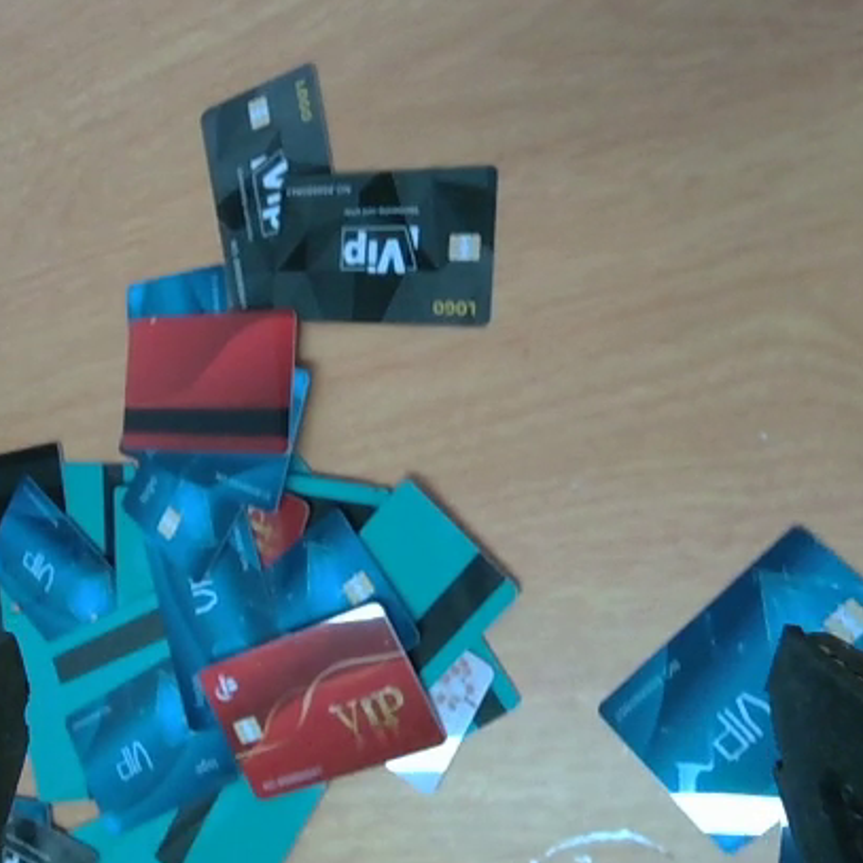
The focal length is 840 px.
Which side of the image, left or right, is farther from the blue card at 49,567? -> Right.
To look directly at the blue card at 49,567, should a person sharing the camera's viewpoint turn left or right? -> Left.
